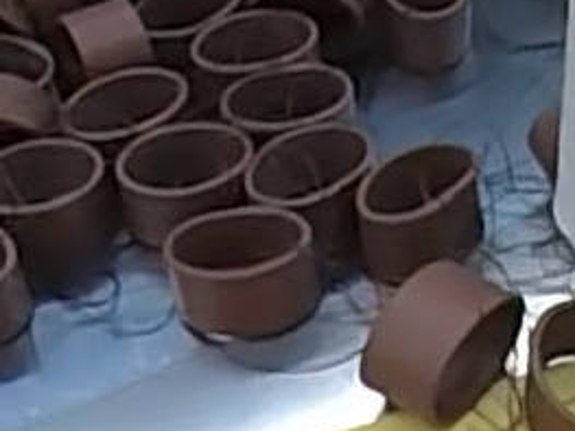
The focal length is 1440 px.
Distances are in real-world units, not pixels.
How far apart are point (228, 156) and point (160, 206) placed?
20mm

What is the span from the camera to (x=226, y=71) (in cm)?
35.7

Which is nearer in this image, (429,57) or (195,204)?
(195,204)

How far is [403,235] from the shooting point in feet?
1.050

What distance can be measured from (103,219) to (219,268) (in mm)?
39

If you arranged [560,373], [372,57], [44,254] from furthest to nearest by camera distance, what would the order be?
[372,57] → [44,254] → [560,373]

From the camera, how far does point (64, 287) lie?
1.088 ft

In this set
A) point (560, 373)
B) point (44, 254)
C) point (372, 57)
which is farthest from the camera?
point (372, 57)

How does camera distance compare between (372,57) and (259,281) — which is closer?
(259,281)

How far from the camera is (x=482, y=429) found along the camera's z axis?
28.7 centimetres

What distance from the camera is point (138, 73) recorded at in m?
0.353

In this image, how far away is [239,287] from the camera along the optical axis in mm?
306

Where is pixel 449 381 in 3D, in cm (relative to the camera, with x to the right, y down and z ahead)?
(3.2, 3.3, 28.4)

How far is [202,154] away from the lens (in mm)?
334

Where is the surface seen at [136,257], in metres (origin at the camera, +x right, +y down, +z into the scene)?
(-0.035, 0.010, 0.331)

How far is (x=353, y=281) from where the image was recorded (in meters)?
0.327

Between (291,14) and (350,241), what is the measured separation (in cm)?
7.2

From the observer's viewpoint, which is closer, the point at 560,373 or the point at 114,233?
the point at 560,373

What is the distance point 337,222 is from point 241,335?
33 millimetres

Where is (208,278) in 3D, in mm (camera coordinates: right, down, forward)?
(-17, 14, 306)

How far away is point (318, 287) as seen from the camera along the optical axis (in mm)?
315
